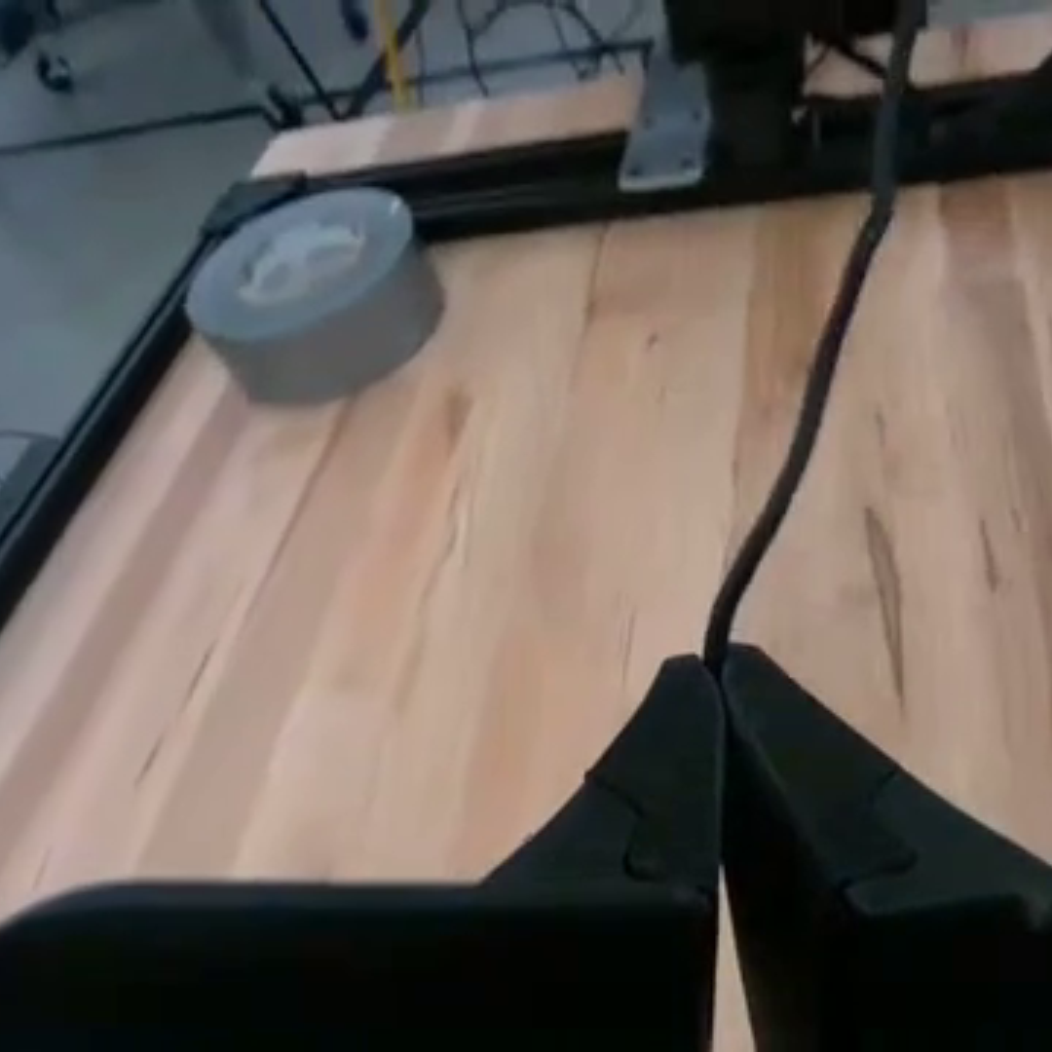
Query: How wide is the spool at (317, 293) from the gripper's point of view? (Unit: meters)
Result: It's about 0.122m across.
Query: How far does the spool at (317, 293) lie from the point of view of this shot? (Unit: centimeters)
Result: 50.6cm from the camera.
